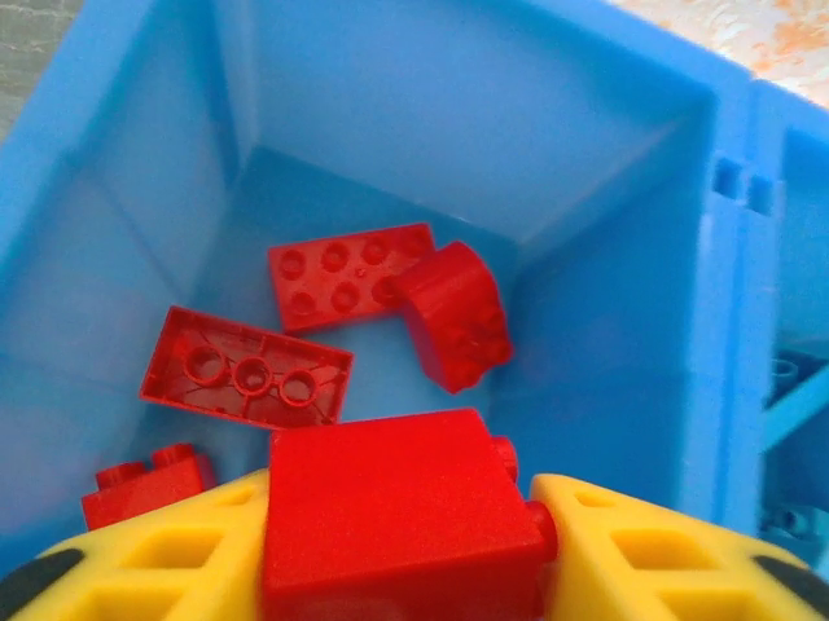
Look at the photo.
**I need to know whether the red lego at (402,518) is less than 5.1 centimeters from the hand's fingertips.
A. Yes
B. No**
A. Yes

